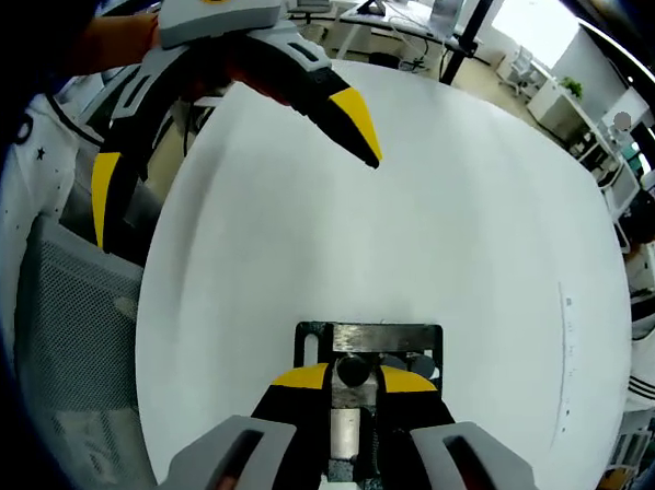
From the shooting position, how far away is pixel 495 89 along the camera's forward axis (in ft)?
7.003

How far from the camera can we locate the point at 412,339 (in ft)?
0.504

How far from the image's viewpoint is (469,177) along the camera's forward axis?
11.00 inches

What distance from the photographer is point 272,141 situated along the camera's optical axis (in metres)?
0.274

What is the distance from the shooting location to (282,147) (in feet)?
0.888

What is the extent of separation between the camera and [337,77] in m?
0.114

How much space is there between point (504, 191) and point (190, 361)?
18.25 inches

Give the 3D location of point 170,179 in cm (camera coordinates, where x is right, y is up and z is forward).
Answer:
(-91.6, 38.4, 108.7)

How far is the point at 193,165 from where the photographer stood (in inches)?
10.06

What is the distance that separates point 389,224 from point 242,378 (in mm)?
211

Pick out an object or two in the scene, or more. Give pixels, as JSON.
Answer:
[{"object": "dark round stopper", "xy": [353, 370]}]

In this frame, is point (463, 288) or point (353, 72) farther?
point (353, 72)

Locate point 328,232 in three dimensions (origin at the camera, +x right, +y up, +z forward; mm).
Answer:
(1, 12, 231)

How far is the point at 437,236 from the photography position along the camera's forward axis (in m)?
0.238

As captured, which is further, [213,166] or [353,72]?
[353,72]

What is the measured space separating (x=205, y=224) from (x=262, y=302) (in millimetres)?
107

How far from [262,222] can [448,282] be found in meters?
0.203

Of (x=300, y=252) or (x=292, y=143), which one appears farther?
(x=292, y=143)
